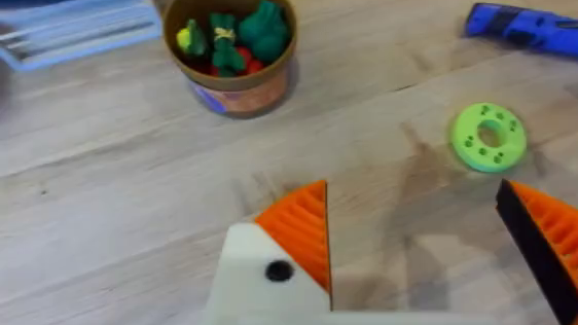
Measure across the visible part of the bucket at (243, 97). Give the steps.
Physical size ≈ 12.5 cm
Edge pixels: (171, 55), (292, 55)
Size in pixels = 292 − 171 = 121 px
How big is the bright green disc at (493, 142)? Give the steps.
Physical size ≈ 8.8 cm
Edge pixels: (463, 112), (514, 163)
Size in pixels = √((514 − 463)² + (163 − 112)²) = 72 px
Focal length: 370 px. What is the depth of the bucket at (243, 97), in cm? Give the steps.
Depth = focal length × physical size ÷ size in pixels = 370 × 12.5 ÷ 121 = 38.2 cm
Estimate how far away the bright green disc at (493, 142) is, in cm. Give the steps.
Depth = focal length × physical size ÷ size in pixels = 370 × 8.8 ÷ 72 = 45.2 cm
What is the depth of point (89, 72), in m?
0.474
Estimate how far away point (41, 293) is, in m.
0.387
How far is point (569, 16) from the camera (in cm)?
56.3
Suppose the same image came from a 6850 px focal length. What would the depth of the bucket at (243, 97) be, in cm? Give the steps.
Depth = focal length × physical size ÷ size in pixels = 6850 × 12.5 ÷ 121 = 707.6 cm
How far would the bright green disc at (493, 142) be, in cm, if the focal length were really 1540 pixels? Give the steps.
Depth = focal length × physical size ÷ size in pixels = 1540 × 8.8 ÷ 72 = 188.2 cm
